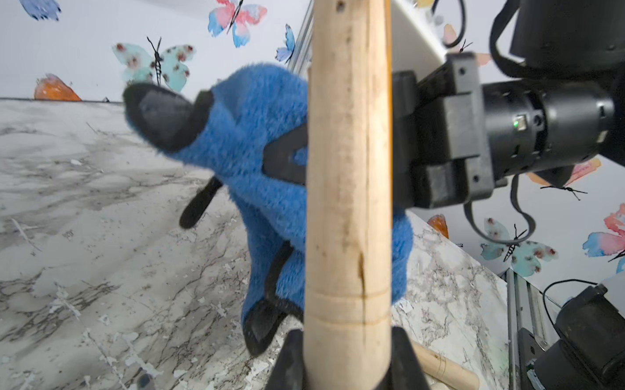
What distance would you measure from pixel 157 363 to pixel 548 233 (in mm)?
735

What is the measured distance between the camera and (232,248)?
37.6 cm

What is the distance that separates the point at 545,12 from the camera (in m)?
0.130

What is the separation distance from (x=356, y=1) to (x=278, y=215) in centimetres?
9.0

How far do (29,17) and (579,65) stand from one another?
59.9cm

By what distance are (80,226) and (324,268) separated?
0.336 meters

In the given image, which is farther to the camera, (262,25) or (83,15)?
(262,25)

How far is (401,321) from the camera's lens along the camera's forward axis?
15.72 inches

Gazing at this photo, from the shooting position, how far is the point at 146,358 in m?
0.254

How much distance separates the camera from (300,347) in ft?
0.275

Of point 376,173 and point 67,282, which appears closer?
point 376,173

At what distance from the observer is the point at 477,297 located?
0.523 m

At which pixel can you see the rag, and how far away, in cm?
(256, 142), 13.9 cm

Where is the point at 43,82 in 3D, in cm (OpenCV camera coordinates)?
(-39.5, -15.8, 46.2)

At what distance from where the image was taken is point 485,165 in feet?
0.376

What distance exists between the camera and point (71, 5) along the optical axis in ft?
1.425

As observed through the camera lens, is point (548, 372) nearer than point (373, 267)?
No

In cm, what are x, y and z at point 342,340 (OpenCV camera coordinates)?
(0.7, 3.2, 7.2)
